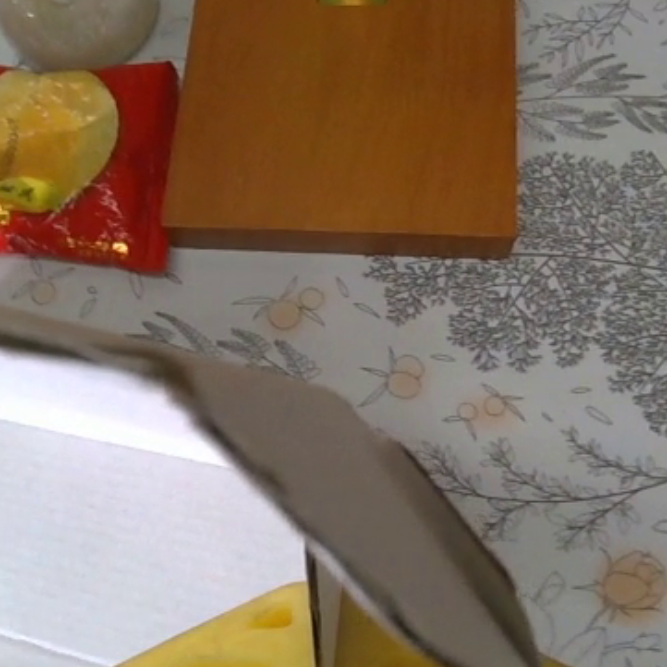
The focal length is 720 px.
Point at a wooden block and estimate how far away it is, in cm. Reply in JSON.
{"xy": [342, 128], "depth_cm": 25.1}
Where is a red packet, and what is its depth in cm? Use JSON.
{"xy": [36, 165], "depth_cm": 25.9}
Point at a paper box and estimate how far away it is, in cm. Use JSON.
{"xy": [19, 497], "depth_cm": 23.8}
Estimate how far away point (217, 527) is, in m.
0.230
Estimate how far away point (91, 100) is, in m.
0.261
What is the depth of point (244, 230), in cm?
24.5
